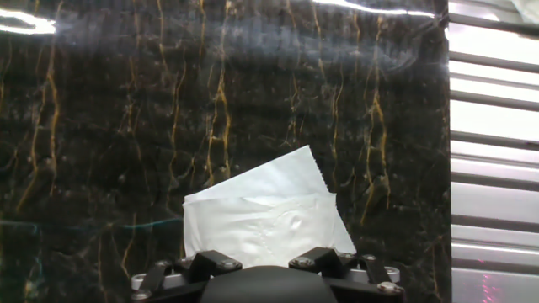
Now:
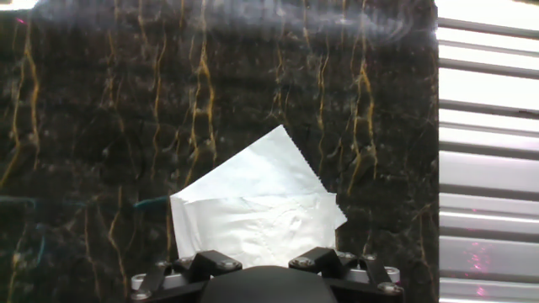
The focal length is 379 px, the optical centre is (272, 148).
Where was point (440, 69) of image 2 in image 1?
[451, 101]
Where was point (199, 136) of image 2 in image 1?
[214, 163]
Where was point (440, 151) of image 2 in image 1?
[453, 183]
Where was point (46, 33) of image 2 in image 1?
[69, 58]
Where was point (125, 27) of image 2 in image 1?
[146, 54]
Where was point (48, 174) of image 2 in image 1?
[64, 200]
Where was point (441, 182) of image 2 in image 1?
[454, 213]
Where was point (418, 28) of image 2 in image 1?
[430, 61]
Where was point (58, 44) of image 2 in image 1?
[79, 70]
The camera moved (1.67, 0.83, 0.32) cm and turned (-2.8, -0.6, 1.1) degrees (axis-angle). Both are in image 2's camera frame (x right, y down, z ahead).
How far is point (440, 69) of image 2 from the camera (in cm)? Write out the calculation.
Match in image 1: (451, 101)
Lens distortion: small
With the camera's turn undone = (451, 101) rotated by (2.8, 0.6, -1.1) degrees = (456, 78)
Disparity in x = 456 - 440 = 16 px
Pixels from centre = 456 - 272 = 184 px
Depth = (focal length * move right - pixels from centre * move ahead) / disparity = (379 * 1.67 - 184 * 0.32) / 16 = (632.93 - 58.88) / 16 = 574.05 / 16 = 35.9 cm
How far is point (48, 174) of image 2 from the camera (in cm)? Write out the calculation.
Match in image 1: (64, 200)
Lens distortion: small
With the camera's turn undone = (64, 200) rotated by (2.8, 0.6, -1.1) degrees = (71, 185)
Disparity in x = 71 - 48 = 23 px
Pixels from centre = 71 - 272 = -201 px
Depth = (focal length * move right - pixels from centre * move ahead) / disparity = (379 * 1.67 - (-201) * 0.32) / 23 = (632.93 - (-64.32)) / 23 = 697.25 / 23 = 30.3 cm
